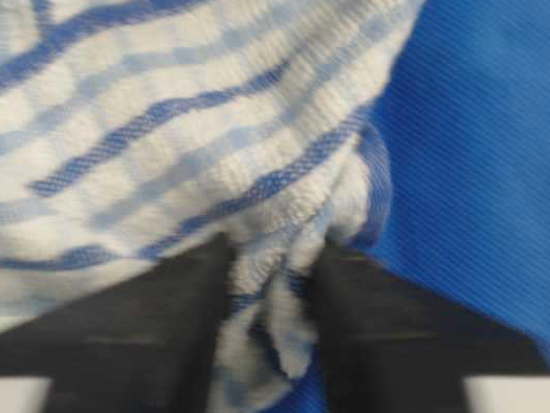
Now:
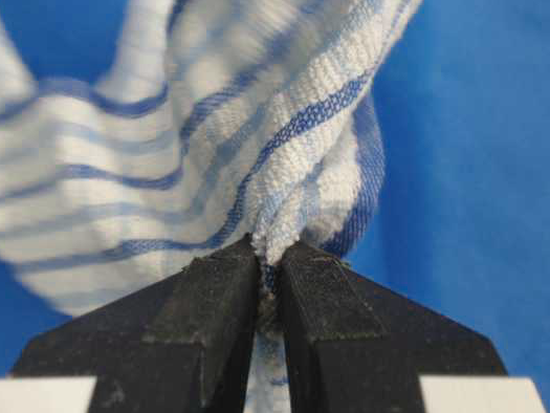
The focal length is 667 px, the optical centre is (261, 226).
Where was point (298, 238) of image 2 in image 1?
moved
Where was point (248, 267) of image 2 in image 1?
on the gripper
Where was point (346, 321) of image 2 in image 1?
on the gripper
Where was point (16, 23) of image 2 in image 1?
out of view
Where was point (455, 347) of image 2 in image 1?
on the gripper
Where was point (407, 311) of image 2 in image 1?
on the gripper
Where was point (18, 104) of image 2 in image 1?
out of view
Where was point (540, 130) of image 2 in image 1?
out of view
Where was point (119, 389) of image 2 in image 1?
on the gripper
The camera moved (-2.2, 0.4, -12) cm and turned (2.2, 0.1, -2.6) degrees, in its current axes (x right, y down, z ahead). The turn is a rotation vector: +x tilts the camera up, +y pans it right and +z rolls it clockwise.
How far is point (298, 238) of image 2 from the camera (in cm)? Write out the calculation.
Match in image 1: it moved, so can't triangulate
Depth by eye ≈ 14.3 cm
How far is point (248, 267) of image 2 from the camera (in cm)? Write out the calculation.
Match in image 1: it moves with the camera, so can't triangulate
Depth by eye ≈ 13.2 cm
